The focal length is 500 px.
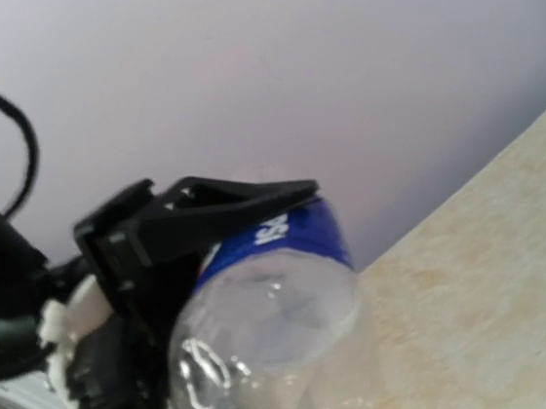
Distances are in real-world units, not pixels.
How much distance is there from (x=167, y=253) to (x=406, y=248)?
19.89 inches

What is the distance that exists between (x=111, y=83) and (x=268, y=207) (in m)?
0.41

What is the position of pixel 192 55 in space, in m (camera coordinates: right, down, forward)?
(-0.093, -0.174, 0.560)

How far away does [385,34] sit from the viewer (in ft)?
1.98

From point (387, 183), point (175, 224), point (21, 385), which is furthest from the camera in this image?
point (387, 183)

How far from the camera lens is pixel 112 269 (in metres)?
0.21

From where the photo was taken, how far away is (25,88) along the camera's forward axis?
1.729ft

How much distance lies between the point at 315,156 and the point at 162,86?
21.6 cm

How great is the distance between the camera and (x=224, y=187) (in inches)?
9.41

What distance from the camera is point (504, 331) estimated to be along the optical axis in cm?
47.3

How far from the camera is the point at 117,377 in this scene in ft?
0.46

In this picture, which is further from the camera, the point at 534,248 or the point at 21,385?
the point at 534,248

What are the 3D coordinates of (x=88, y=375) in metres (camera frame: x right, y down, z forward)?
(-0.056, 0.052, 0.142)

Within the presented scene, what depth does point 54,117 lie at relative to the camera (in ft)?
1.80

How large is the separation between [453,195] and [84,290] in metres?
0.57

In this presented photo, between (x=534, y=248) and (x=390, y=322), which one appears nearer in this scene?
(x=534, y=248)

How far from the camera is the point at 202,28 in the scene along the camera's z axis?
551 millimetres

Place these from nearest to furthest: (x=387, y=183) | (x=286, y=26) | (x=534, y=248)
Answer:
(x=534, y=248), (x=286, y=26), (x=387, y=183)

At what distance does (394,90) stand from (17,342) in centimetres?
54.2

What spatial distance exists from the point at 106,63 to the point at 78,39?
42mm

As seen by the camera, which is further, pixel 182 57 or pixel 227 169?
pixel 227 169

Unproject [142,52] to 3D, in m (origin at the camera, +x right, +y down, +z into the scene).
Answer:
(-0.148, -0.175, 0.545)

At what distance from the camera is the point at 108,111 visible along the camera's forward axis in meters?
0.56
